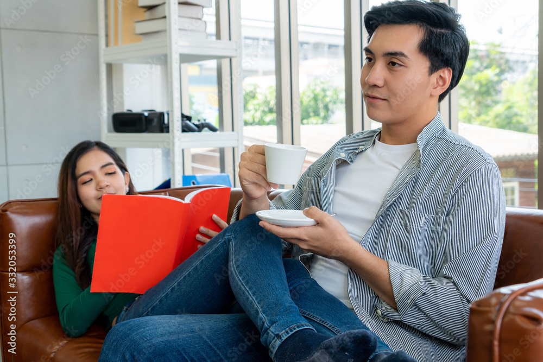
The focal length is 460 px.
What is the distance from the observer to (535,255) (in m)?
1.14

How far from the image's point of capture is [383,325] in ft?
3.69

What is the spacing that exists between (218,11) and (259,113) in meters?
0.71

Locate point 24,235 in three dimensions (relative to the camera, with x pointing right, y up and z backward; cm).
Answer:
(-78, -17, -147)

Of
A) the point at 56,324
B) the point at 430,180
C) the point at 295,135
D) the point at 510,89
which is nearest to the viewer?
the point at 430,180

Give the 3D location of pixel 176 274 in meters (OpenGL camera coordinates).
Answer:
(-0.25, -0.24, -1.21)

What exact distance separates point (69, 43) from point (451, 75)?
7.03 feet

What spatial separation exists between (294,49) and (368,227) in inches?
71.7

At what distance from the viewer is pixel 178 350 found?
1.01 metres

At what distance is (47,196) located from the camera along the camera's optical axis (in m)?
2.60

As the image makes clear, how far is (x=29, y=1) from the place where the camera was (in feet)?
8.13

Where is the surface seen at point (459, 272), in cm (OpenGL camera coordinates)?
(42, -20, -104)

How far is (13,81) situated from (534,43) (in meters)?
2.50

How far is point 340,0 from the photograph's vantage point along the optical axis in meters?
2.55

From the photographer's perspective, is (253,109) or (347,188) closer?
(347,188)

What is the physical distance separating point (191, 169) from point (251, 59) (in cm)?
90

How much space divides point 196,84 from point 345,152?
6.60ft

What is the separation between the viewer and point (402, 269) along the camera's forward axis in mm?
1084

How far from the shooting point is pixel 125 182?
1.71m

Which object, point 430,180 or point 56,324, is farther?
point 56,324

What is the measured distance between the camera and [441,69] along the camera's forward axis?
128cm

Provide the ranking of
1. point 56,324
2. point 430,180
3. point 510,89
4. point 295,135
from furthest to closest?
1. point 295,135
2. point 510,89
3. point 56,324
4. point 430,180

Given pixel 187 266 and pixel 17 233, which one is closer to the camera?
pixel 187 266
